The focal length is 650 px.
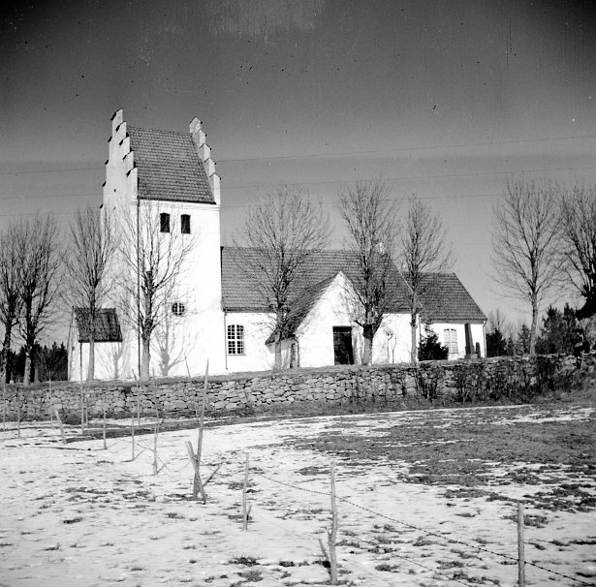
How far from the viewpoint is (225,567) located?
646cm

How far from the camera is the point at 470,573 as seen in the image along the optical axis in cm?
604

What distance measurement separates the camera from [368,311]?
3597 cm

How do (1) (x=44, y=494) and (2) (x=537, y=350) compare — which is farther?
(2) (x=537, y=350)

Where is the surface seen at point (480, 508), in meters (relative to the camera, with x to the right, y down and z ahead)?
(2.38, 2.81, 8.45)

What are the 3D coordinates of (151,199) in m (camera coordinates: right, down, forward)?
(-8.92, -5.76, 39.34)

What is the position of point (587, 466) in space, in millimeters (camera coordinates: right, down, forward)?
(4918, 2936, 10961)

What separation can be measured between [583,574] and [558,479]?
14.4 ft

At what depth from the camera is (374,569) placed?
20.7 ft

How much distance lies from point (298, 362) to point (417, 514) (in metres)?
30.8

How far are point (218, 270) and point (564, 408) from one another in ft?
81.7

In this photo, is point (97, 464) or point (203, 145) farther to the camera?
point (203, 145)

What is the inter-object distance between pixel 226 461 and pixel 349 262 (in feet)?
111

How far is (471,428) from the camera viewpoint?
688 inches

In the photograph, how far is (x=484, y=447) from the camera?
1377 centimetres

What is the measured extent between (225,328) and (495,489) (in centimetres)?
3337

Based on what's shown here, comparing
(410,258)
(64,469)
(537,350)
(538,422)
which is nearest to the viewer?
(64,469)

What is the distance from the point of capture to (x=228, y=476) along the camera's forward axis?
12.0m

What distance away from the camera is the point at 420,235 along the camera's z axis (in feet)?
125

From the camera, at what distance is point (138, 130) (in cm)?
4319

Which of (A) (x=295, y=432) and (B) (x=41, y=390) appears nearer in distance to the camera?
(A) (x=295, y=432)

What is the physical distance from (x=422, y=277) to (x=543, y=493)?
30.7m

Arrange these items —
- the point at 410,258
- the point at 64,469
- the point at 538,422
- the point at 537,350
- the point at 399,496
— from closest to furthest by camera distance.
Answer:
the point at 399,496, the point at 64,469, the point at 538,422, the point at 410,258, the point at 537,350
